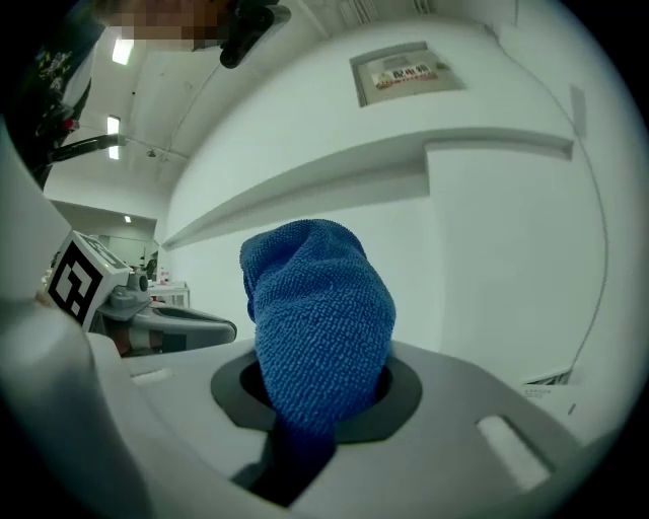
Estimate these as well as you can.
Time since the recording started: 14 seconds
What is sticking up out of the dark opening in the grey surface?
A blue textured cloth.
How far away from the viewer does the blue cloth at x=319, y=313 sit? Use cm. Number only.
5
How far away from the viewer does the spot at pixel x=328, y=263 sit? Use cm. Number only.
7
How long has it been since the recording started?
14 seconds.
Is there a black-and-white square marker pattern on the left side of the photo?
Yes, there is.
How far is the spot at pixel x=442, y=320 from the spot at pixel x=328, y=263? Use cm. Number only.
49
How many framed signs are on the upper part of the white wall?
One.
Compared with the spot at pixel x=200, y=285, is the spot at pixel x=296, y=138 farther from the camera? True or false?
false
